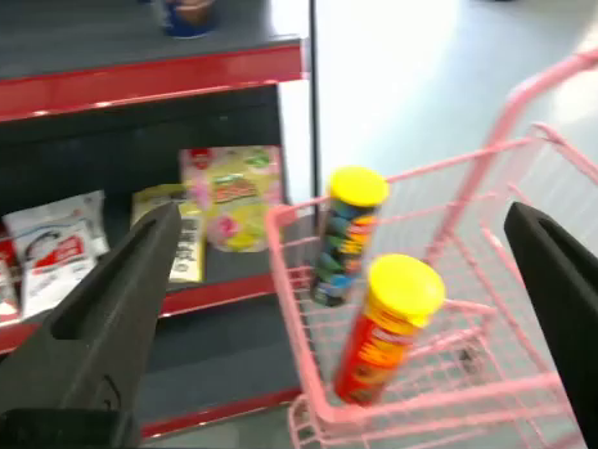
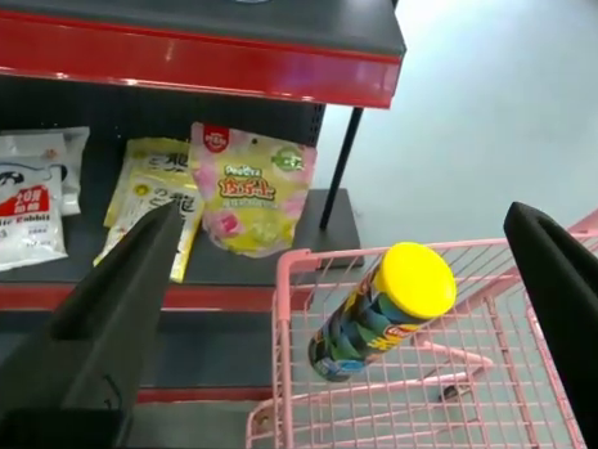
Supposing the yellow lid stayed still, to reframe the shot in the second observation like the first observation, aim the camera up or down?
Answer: down
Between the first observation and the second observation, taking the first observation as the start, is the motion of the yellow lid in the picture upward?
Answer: no
